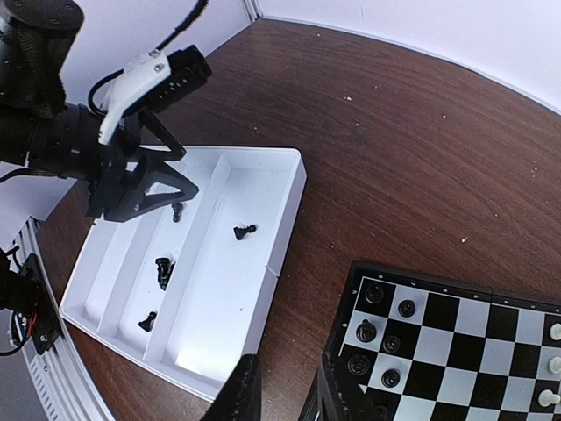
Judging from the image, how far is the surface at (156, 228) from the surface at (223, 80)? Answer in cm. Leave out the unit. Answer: 30
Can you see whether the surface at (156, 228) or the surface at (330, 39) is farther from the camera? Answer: surface at (330, 39)
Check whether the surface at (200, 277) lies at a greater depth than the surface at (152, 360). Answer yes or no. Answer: yes
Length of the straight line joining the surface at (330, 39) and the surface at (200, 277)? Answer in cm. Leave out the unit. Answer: 47
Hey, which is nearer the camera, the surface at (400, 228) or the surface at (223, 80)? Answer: surface at (400, 228)
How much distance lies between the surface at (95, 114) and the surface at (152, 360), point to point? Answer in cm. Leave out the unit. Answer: 24
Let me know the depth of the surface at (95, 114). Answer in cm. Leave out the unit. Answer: 19
